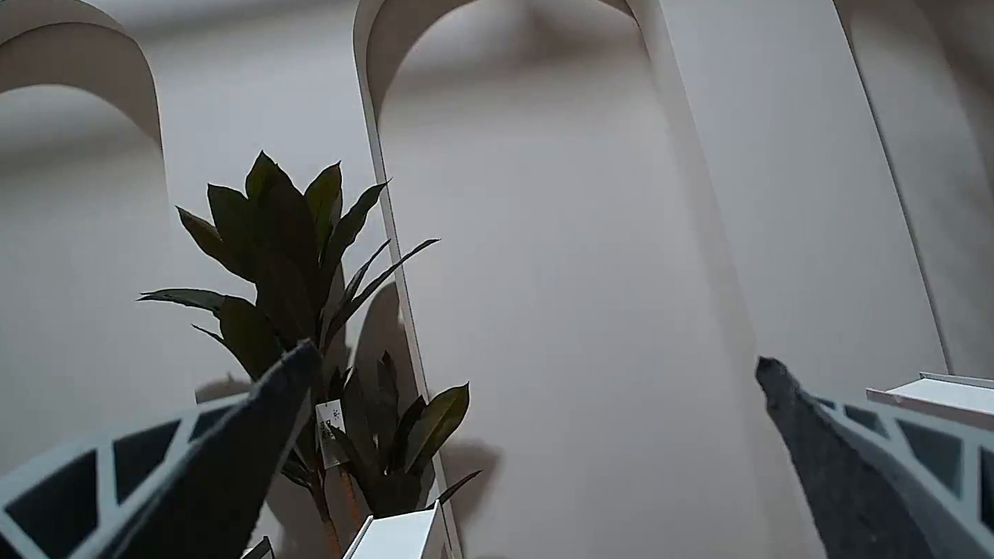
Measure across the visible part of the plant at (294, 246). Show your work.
Actual size ≈ 40.2 cm
Edge pixels: (230, 353), (340, 170)
Size in the image = sqrt((340 - 230)^2 + (353 - 170)^2) = 214 px
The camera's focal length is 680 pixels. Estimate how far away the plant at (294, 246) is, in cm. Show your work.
Depth = focal length * actual size / size in the image = 680 * 40.2 / 214 = 127.7 cm
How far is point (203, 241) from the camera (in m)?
1.263
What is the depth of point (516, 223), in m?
1.800
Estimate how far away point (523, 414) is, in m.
1.709
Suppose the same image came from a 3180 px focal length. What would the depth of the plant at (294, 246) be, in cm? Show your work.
Depth = focal length * actual size / size in the image = 3180 * 40.2 / 214 = 597.4 cm
